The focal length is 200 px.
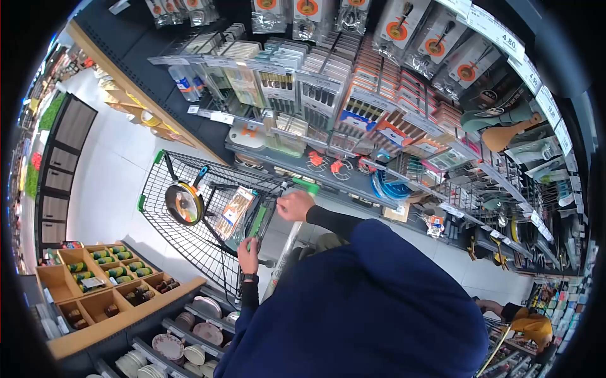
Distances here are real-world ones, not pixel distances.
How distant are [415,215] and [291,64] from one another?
148.5 centimetres

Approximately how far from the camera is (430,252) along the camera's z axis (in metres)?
1.632

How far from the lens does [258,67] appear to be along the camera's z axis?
0.367 m

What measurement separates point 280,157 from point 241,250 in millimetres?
715

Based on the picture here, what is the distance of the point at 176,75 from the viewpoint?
1.627 feet

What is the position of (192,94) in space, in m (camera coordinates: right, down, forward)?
(-0.473, -0.419, 0.618)

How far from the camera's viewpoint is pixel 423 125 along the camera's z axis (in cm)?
36.2

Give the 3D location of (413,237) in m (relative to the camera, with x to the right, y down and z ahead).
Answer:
(0.941, 0.366, 1.531)

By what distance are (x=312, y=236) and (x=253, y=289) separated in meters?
1.036

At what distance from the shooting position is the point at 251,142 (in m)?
1.179

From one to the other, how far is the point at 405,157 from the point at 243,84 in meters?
0.782

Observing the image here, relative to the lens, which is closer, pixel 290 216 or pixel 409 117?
pixel 409 117

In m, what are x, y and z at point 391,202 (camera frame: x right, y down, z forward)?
(0.549, 0.036, 1.203)

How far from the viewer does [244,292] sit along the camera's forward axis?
1.713 ft

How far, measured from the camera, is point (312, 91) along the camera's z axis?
18.71 inches

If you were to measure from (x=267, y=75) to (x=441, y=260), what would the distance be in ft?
7.379

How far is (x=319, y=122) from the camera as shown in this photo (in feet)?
2.189

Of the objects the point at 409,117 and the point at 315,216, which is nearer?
the point at 409,117

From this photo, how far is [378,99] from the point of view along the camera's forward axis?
352 millimetres

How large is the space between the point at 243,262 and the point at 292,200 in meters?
0.261
